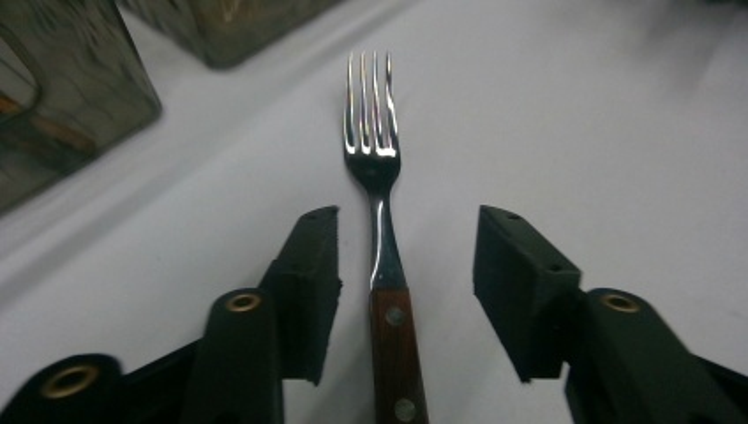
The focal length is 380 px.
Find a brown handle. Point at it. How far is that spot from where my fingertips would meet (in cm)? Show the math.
Where the fingertips would meet: pixel (406, 237), depth: about 11.4 cm
Brown handle: pixel (397, 384), depth: about 11.1 cm
Forward = object depth - fingertip depth = 11.1 - 11.4 = -0.3 cm
Right of the fingertips: about -0.3 cm
Down from the fingertips: about 4.2 cm
Total distance = sqrt(forward^2 + right^2 + down^2) = sqrt((-0.3)^2 + (-0.3)^2 + 4.2^2) = 4.2 cm
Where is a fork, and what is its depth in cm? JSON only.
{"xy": [373, 149], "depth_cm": 16.7}
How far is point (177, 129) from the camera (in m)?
0.16
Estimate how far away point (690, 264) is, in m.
0.15
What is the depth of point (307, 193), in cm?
15.4
